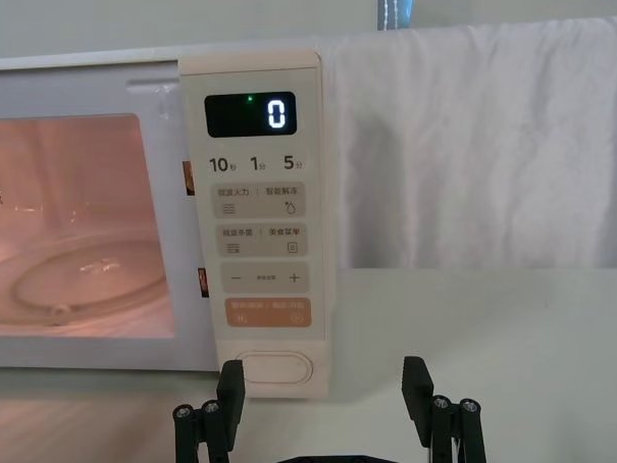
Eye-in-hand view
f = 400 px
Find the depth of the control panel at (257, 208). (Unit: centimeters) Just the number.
25.0
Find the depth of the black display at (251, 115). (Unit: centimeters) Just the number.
23.1
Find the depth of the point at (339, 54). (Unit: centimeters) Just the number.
53.8
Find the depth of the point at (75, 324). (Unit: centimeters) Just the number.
34.3
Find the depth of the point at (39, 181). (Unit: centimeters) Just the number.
54.2
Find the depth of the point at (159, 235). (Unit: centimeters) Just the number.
26.2
